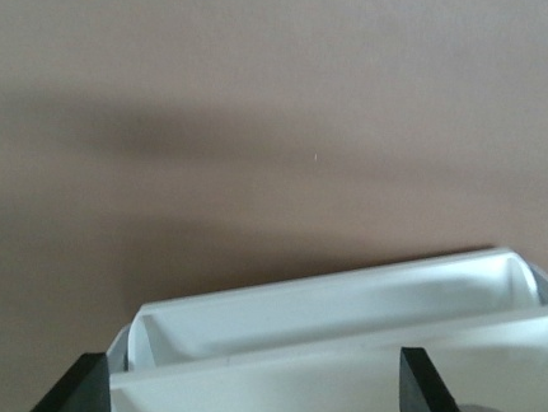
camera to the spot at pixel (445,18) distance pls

Maybe 28.8 centimeters.

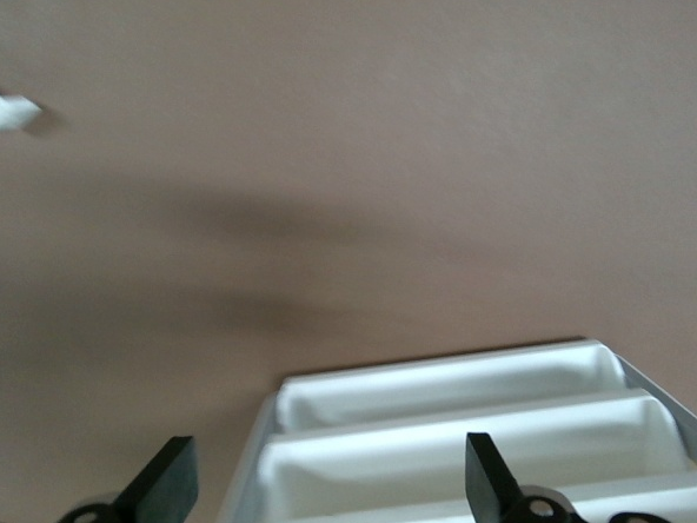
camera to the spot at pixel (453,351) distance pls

Maybe 36.6 centimeters.

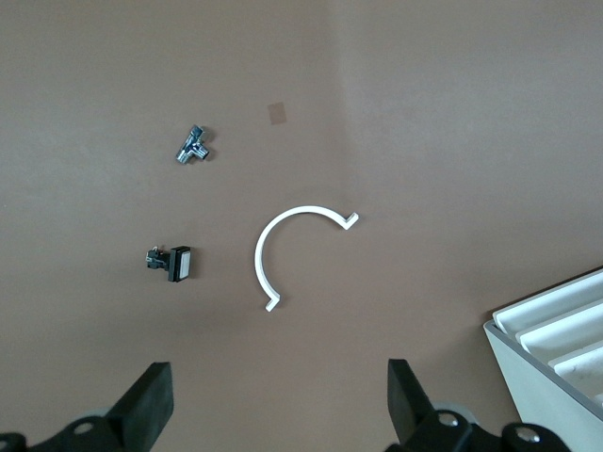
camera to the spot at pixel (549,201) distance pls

Maybe 55.2 centimeters.

